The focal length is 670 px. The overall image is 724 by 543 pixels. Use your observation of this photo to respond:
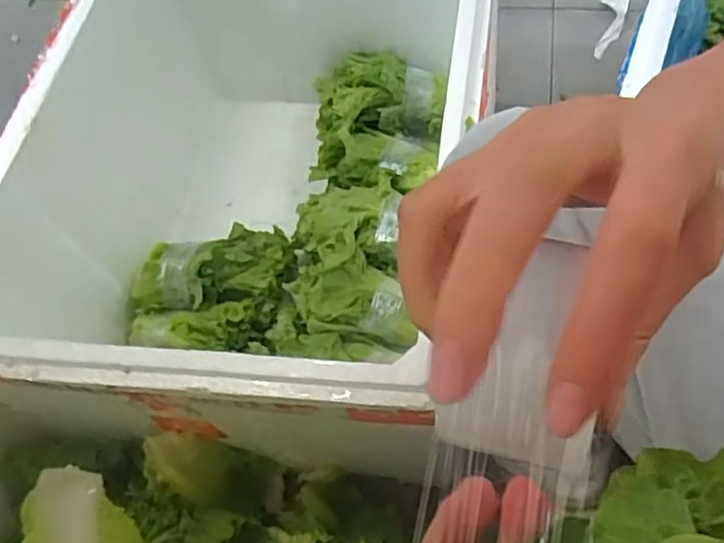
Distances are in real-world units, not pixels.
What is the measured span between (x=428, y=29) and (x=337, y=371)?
579mm

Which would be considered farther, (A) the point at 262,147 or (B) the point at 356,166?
(A) the point at 262,147

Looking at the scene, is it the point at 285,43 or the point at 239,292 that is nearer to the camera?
the point at 239,292

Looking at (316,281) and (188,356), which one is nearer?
(188,356)

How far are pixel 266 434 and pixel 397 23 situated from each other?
581 mm

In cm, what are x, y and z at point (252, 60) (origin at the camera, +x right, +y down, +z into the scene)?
(-14.8, -29.4, 97.1)

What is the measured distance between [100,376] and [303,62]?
59.6cm

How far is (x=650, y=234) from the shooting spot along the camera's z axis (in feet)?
0.406

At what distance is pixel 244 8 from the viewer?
0.923 meters

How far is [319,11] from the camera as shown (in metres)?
0.914

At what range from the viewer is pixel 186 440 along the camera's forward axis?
0.635 m

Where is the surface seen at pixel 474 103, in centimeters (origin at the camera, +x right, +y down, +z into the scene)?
(10.8, -16.0, 63.3)

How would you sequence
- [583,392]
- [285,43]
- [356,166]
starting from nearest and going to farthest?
1. [583,392]
2. [356,166]
3. [285,43]

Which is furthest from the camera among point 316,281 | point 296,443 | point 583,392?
point 316,281

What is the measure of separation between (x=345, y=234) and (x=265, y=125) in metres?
0.299

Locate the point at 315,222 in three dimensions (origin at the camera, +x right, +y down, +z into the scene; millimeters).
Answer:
(-52, -58, 810)

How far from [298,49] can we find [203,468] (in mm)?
599

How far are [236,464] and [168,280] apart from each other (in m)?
0.239

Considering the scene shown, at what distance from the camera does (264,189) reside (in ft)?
3.137

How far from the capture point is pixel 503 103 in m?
1.016

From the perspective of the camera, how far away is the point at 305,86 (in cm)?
100.4

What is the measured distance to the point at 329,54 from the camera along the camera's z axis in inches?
38.36

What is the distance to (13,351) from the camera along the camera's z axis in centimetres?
55.0
